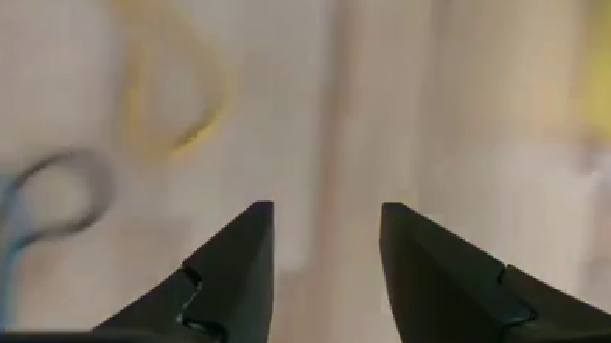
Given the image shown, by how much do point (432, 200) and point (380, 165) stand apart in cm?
2.8

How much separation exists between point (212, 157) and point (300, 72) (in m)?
0.04

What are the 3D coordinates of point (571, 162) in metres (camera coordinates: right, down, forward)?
(0.116, -0.004, 0.224)

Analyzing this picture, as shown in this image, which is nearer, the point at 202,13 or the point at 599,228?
the point at 202,13

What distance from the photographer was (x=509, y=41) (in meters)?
0.21

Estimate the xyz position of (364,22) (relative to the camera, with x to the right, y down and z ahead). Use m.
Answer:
(0.022, -0.056, 0.189)

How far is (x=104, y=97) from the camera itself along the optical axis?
168 millimetres

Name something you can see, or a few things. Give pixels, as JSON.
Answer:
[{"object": "yellow band", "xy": [162, 51]}]

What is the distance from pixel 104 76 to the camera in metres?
0.17

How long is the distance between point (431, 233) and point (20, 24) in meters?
0.14

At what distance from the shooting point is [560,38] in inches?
8.41

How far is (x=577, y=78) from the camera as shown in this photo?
219mm

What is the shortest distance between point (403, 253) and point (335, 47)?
11.2 centimetres

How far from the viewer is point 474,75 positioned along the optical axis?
20.5 centimetres

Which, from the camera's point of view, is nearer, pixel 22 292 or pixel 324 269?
pixel 22 292

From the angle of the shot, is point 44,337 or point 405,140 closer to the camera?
point 44,337

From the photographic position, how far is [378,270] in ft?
0.68

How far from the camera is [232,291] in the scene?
67 mm
